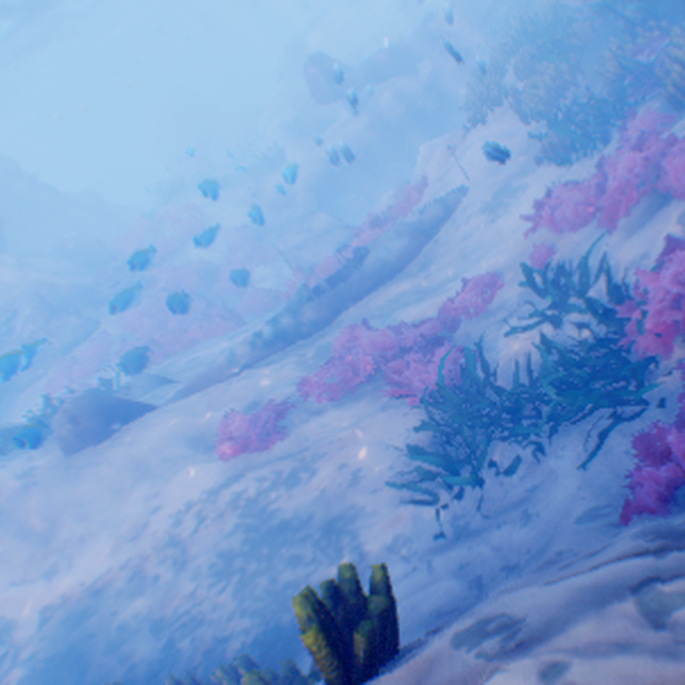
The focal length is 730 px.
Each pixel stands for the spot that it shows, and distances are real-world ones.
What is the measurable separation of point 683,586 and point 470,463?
6284mm

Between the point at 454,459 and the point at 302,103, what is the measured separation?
31077 mm

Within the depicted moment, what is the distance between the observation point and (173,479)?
532 inches

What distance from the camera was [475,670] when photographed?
3.16 m

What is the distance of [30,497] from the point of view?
49.2 ft

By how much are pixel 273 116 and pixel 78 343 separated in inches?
913

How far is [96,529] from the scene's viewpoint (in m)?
13.6

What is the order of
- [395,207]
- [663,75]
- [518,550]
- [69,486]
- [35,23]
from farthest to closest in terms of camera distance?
[35,23] → [395,207] → [69,486] → [663,75] → [518,550]

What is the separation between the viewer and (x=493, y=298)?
13.0 meters

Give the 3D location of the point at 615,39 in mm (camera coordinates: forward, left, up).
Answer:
(16555, -6455, 7034)

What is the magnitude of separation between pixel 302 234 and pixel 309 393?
32.4ft

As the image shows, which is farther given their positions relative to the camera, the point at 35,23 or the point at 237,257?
the point at 35,23

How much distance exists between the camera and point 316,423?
1299 centimetres

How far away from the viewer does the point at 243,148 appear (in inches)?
1778

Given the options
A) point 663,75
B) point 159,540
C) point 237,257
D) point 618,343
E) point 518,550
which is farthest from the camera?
point 237,257

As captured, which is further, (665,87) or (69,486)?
(69,486)

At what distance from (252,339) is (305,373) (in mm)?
2097

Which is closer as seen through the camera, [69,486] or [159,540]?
[159,540]

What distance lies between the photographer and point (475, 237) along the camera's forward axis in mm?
15601

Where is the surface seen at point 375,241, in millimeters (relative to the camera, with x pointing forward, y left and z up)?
(17363, -917, 2298)

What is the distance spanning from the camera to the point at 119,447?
15155mm

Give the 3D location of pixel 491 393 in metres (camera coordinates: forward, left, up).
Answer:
(10.71, -2.29, -0.80)

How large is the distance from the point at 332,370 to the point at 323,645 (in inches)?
363
